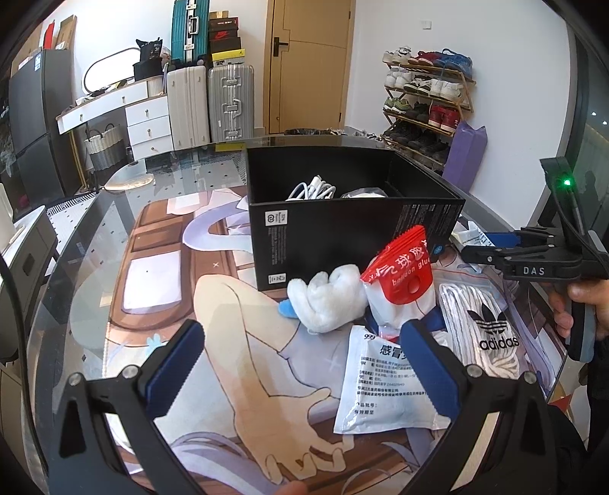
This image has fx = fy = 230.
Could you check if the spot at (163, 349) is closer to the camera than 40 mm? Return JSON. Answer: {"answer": false}
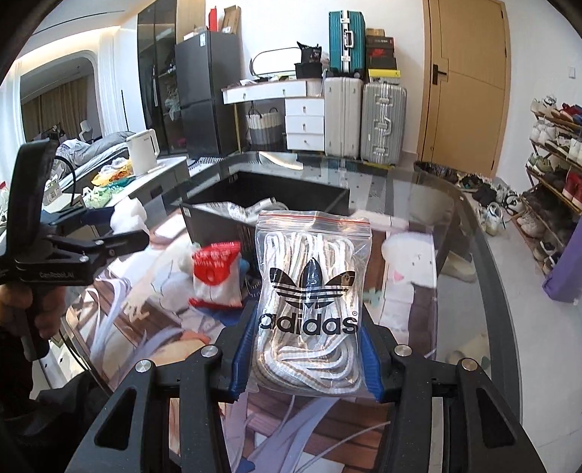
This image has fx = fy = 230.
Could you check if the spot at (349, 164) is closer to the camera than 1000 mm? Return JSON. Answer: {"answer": true}
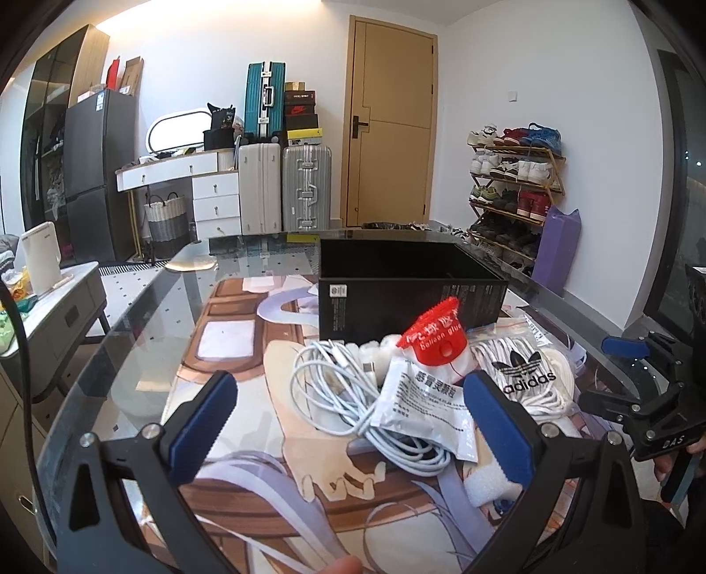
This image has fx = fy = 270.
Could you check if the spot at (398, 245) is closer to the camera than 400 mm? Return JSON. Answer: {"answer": true}
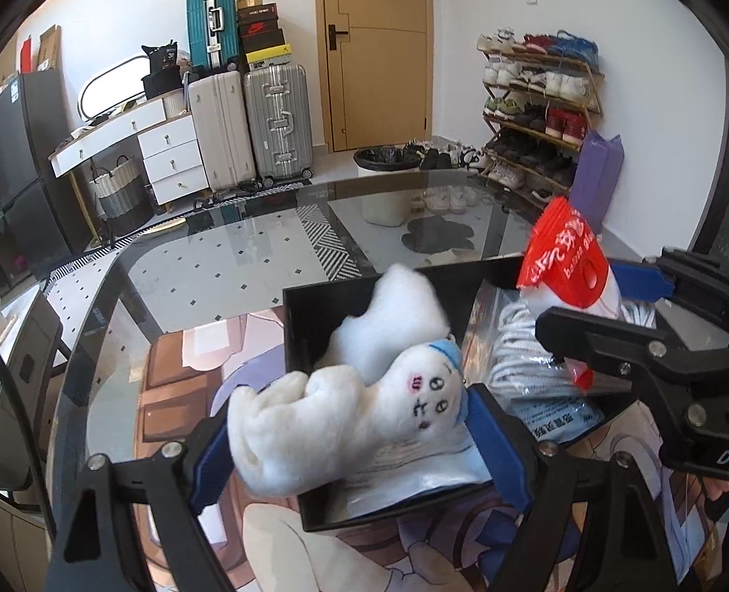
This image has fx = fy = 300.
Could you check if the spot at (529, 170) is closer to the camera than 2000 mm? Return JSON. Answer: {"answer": true}
